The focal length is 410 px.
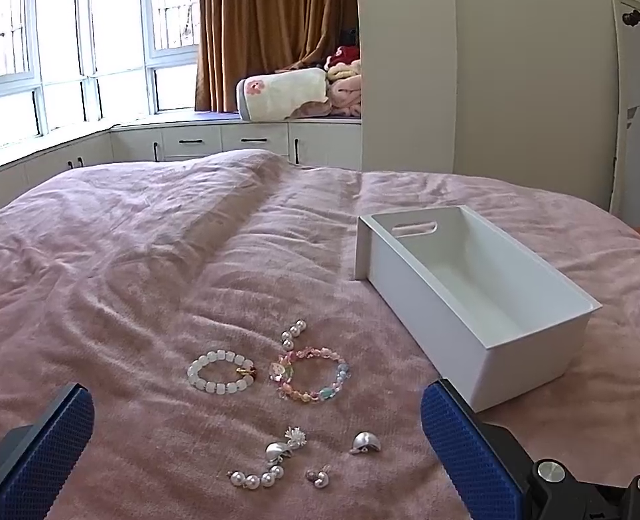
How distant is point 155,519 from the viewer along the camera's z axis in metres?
0.234

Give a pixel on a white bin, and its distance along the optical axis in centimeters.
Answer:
[476, 339], 33.1 centimeters

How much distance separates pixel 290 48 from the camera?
86.12 inches

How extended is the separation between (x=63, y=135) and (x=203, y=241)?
1.976 meters

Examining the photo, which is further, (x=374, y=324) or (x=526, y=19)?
(x=526, y=19)

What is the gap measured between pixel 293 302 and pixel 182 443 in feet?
0.791

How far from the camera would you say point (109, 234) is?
705 millimetres

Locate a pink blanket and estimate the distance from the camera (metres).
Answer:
(52, 292), 0.492 metres

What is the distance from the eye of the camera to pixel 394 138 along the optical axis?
1.561 meters

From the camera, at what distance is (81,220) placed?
797 millimetres

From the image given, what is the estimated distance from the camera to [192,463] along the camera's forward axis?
0.284 metres

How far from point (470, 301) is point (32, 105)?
2776mm

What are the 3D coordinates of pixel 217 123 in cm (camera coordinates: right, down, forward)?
(-50.6, -70.8, 196.2)

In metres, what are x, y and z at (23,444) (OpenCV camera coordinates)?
(-0.062, 0.040, 0.063)

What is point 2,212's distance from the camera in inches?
34.59

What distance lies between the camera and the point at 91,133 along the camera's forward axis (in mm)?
1910

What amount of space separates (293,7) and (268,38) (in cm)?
25.1

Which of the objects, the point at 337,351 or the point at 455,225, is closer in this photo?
the point at 337,351

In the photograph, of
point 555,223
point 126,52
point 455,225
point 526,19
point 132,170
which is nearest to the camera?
point 455,225
